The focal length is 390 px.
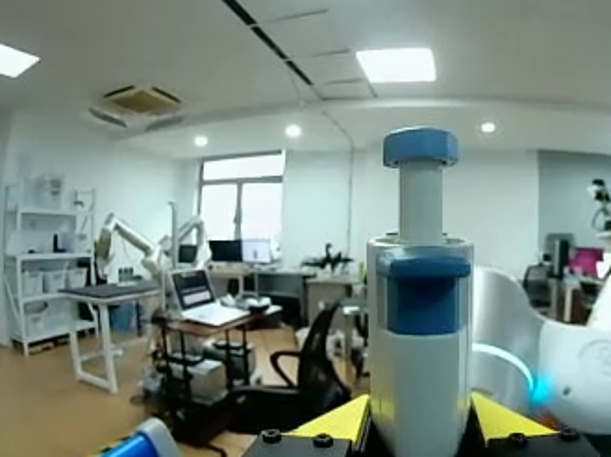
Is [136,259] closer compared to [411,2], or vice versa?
[411,2]

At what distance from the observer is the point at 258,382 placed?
2.960m

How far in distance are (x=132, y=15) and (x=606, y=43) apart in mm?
3301

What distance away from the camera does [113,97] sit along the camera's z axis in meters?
3.637

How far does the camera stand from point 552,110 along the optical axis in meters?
3.230

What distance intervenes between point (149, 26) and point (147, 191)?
11.995ft

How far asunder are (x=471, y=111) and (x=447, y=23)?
5.397 feet

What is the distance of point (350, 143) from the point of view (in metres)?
5.364

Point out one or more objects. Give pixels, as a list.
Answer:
- pipette (419, 345)

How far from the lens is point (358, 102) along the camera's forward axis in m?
3.849

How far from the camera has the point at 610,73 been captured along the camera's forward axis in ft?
7.737

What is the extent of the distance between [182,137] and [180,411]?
13.007 ft

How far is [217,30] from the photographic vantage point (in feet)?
8.342

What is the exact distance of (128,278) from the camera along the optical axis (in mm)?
3321

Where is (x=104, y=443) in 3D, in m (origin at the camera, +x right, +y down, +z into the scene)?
(-1.301, 1.193, 1.879)

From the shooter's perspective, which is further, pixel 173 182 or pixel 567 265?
pixel 173 182

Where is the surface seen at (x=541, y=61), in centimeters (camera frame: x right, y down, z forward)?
(179.1, -140.2, 254.2)
